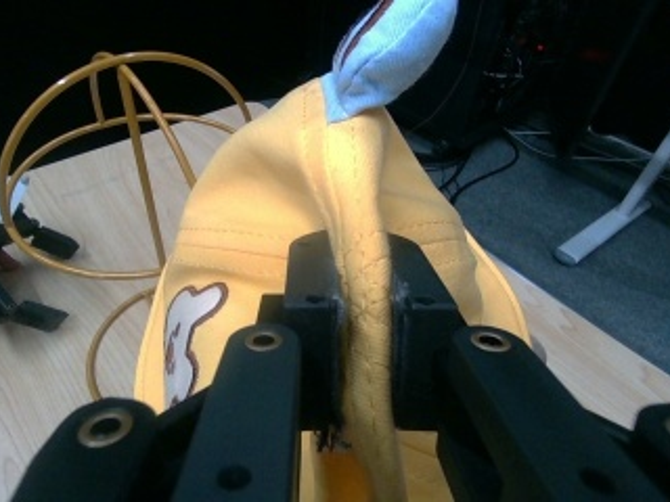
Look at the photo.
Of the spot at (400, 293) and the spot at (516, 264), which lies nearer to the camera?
The spot at (400, 293)
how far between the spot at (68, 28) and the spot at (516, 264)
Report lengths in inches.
~56.4 in
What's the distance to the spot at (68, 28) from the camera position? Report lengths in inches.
~46.6 in
